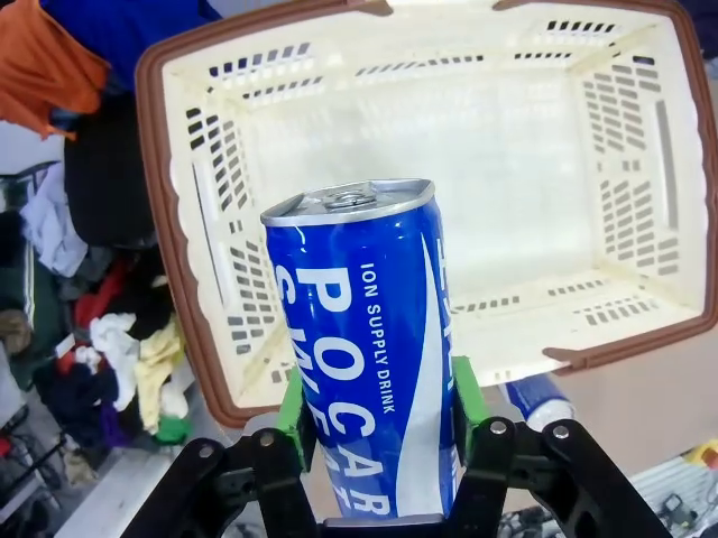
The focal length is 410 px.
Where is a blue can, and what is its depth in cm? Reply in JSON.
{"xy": [357, 247], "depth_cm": 9.5}
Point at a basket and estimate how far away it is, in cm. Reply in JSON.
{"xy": [557, 118], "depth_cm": 39.3}
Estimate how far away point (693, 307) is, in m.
0.246
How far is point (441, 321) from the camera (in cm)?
11.0
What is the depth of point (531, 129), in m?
0.397
